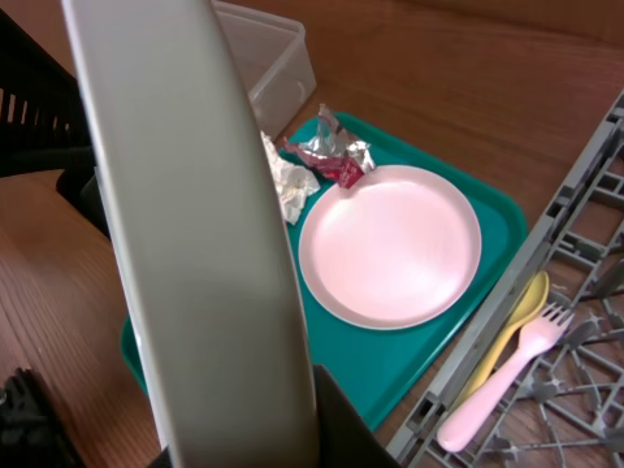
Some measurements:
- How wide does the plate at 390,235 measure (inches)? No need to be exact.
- Approximately 7 in.
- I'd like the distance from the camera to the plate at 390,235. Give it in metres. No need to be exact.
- Approximately 0.46 m.
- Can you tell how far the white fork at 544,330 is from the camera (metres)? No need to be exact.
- Approximately 0.34 m.
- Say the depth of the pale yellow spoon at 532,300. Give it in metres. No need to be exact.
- Approximately 0.35 m.
